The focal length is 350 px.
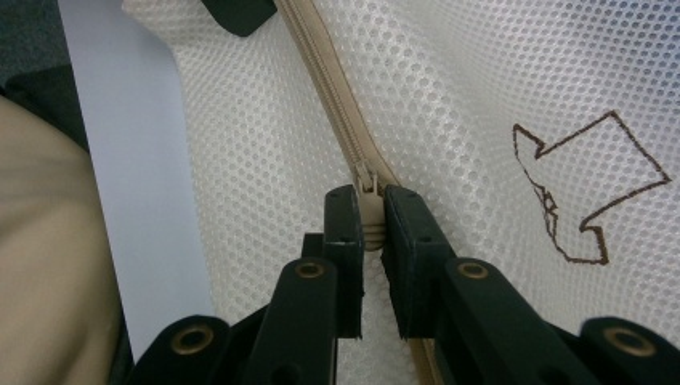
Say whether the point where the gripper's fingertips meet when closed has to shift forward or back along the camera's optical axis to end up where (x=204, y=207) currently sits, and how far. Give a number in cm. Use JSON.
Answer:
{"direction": "forward", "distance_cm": 2.6}

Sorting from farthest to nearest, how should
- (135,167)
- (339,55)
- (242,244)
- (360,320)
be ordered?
(135,167) → (242,244) → (339,55) → (360,320)

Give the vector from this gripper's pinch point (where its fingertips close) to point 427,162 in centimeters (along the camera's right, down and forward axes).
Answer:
(2.0, -1.6, 0.1)

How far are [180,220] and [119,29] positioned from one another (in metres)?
0.100

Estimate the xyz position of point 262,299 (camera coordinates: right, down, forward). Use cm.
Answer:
(-2.4, 3.4, 11.0)

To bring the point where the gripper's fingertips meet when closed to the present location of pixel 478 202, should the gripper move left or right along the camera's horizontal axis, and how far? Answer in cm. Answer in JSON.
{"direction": "right", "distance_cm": 3.6}

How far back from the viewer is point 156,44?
0.546ft

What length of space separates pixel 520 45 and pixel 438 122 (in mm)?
77

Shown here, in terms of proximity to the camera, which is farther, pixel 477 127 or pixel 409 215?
pixel 477 127

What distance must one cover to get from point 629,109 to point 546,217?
57 mm

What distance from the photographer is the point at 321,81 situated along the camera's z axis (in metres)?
0.105

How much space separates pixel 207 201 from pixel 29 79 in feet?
0.780

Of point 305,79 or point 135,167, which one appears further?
point 135,167

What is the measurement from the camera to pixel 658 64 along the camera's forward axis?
0.143m

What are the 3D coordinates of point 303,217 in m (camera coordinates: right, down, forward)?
(-0.011, 0.008, 0.112)

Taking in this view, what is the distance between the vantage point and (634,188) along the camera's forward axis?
0.137m

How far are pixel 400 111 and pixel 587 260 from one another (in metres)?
0.094

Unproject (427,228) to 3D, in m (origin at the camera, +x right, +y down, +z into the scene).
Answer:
(0.019, 0.008, 0.076)

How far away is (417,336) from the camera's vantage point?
75 millimetres

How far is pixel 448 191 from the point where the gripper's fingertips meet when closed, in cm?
2.7

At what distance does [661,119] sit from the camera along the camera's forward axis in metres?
0.139

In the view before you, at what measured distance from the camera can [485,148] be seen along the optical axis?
11.8cm

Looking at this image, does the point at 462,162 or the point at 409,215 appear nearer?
the point at 409,215

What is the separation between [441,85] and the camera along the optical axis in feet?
0.380

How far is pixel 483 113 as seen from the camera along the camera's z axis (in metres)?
0.133

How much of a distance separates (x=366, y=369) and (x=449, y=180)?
0.203 feet

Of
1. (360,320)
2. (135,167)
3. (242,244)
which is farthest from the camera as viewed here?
(135,167)
